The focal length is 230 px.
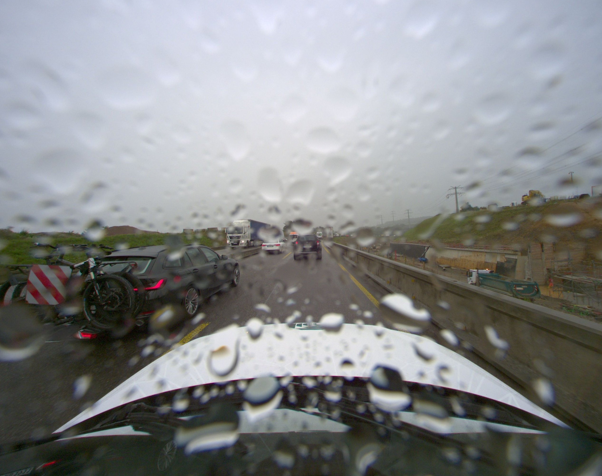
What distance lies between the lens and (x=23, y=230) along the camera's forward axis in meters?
31.2

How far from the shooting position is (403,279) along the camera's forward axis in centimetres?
511

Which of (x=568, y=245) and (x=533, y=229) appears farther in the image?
(x=533, y=229)

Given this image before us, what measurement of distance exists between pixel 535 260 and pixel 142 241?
2465 inches

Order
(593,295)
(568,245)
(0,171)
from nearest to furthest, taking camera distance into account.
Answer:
(0,171)
(593,295)
(568,245)

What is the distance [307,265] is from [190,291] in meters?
9.86

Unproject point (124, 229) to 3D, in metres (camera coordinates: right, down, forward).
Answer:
(-34.53, -1.75, 45.56)

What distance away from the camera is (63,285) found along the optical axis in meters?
2.95

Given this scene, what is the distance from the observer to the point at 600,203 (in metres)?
44.4

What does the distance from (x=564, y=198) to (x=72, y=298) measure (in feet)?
279

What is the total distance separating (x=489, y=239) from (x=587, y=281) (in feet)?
102

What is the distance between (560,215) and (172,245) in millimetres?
67580

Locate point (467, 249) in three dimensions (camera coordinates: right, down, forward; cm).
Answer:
(4107, 274, 5635)

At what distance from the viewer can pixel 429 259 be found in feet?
247

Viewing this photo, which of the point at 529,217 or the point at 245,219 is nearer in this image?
the point at 245,219

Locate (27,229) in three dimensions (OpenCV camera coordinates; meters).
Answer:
(-36.58, -1.19, 31.34)

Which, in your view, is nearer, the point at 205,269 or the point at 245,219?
the point at 205,269

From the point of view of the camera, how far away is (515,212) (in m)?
58.9

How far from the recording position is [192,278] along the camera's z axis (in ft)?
15.2

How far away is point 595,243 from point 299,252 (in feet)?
186

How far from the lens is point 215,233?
54.0 meters

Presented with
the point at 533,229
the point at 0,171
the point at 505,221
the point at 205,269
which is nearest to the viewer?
the point at 0,171

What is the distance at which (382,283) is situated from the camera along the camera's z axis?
6345 mm
